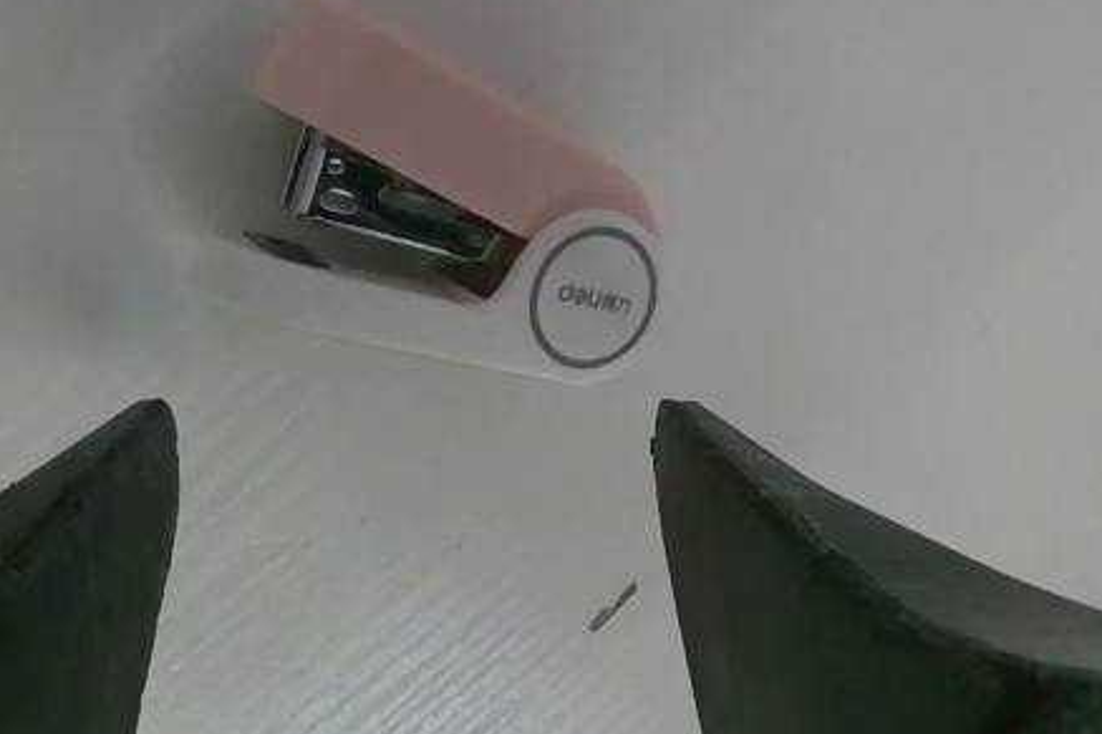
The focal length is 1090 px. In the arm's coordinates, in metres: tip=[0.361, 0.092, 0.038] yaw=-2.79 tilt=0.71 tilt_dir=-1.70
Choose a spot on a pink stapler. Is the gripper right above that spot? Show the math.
Pink stapler: at (462, 245)
Where the gripper would land: (349, 362)
Error right in the image ≈ 0.011 m
Error up in the image ≈ 0.022 m
Image right, in the arm's axes = (cos(yaw), sin(yaw)) = (cos(-2.79), sin(-2.79)) = (-0.939, -0.344)
Image up, in the arm's axes = (-sin(yaw), cos(yaw)) = (0.344, -0.939)
Move = error right · image right + error up · image up = 0.011 · (-0.939, -0.344) + 0.022 · (0.344, -0.939) = (-0.003, -0.024) m
Goal = tip + move = (0.361, 0.092) + (-0.003, -0.024) = (0.358, 0.068) m
Length of the move = √((-0.003)² + (-0.024)²) = 0.024 m
Lined up (within 0.02 m)? 0.024 ≥ 0.02, so no
